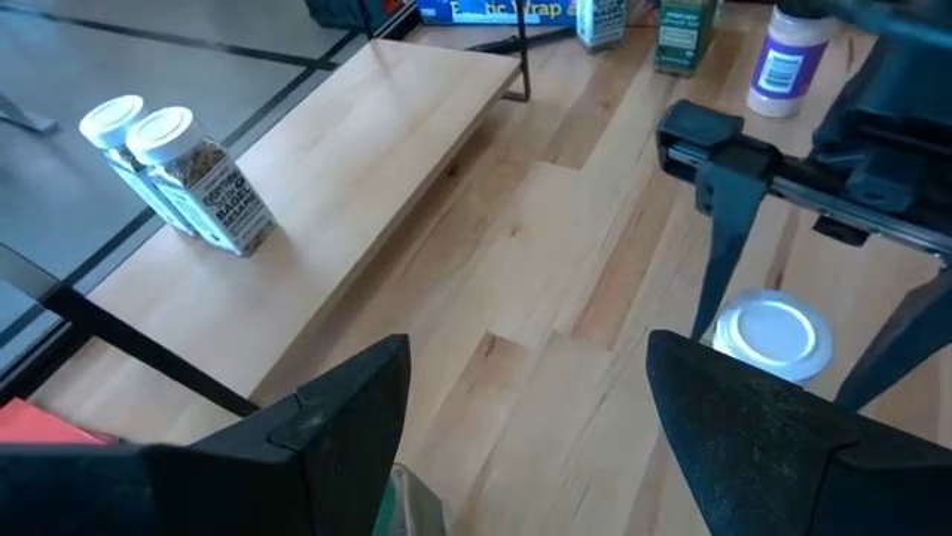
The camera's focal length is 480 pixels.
Operator: If the wrist turned the camera toward the white-capped jar located at column 197, row 176, would it be turning left or right?
Robot: Left
Operator: The arm sets a ruler down so it separates the white-lidded jar located at column 801, row 24 from the lid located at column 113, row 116. Which side of the ruler is the white-lidded jar located at column 801, row 24 on in the image, right or left?
Robot: Right
Operator: To approach the white-lidded jar located at column 801, row 24 from the side away from the white-capped jar located at column 197, row 176, do I come in from the left or right, in the camera view?
Robot: Right
Operator: Scanning this photo from top to bottom, which do you reach first, the lid or the white-lidded jar located at column 801, row 24?
Robot: The white-lidded jar
Operator: Reading the picture upward from its lower edge, which comes last, the white-lidded jar located at column 801, row 24 or the lid?
Robot: The white-lidded jar
Operator: Where should a robot be, right or left of the lid, to push it away from the side edge of the picture it's nearest?
Robot: Left
